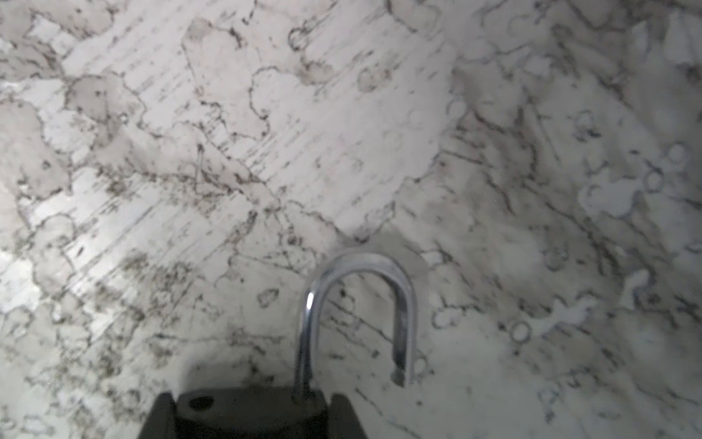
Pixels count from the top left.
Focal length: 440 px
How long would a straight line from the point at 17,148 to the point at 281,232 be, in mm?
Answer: Straight line: 61 mm.
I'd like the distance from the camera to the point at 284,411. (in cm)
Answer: The depth is 9.3 cm.
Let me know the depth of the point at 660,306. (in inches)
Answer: I'd estimate 5.1 in.
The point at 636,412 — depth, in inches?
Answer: Roughly 5.3 in from the viewpoint.
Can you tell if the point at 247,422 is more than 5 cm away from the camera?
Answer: yes
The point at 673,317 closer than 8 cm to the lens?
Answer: no
